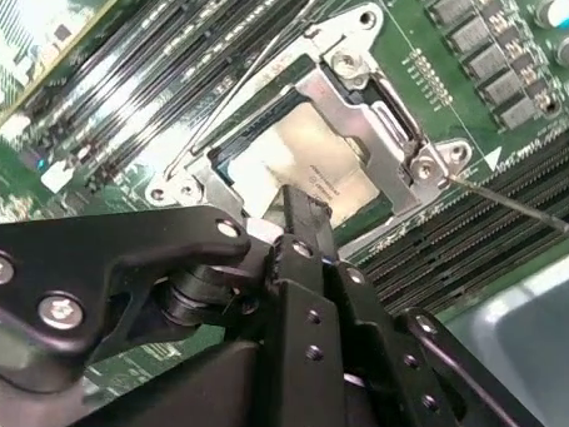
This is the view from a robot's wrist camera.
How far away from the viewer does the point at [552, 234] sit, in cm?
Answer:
19.3
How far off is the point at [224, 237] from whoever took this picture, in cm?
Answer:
11.6
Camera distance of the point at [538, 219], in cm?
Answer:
18.8
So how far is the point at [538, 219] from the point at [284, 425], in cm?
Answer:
15.7
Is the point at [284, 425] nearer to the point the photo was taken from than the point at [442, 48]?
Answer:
Yes.
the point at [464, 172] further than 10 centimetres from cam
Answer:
Yes.
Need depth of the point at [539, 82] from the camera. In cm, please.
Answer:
17.0
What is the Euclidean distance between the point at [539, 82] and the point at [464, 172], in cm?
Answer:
3.7
